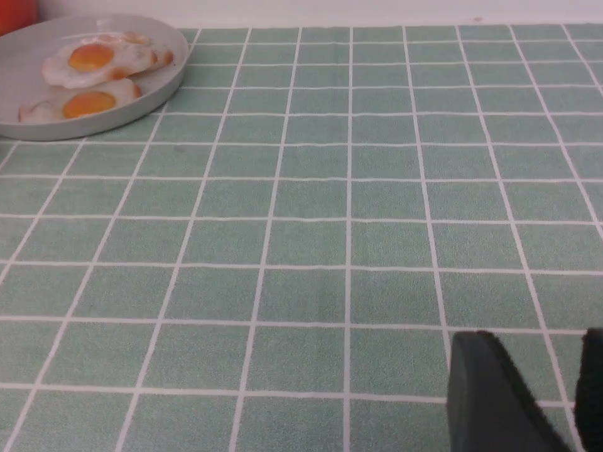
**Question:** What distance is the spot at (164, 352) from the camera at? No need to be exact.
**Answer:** 28 cm

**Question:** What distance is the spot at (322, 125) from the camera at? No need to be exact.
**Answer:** 43 cm

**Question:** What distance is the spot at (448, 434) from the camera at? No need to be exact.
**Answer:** 24 cm

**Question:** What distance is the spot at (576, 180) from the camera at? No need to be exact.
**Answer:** 37 cm

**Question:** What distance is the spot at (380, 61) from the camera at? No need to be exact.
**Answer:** 50 cm

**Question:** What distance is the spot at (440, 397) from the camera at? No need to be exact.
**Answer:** 26 cm

